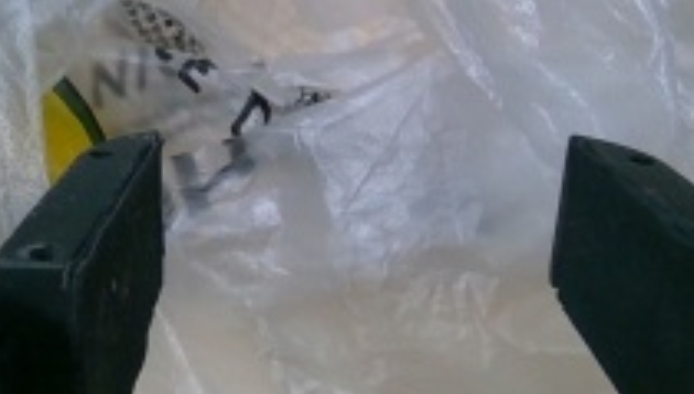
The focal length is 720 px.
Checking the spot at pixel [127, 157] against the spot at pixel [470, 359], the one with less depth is the spot at pixel [127, 157].
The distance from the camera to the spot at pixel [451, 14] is 172mm.
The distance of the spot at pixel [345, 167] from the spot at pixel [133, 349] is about 99mm.
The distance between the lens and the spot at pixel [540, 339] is 178mm.
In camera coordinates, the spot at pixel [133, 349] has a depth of 82mm.
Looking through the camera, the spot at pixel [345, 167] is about 175mm away.
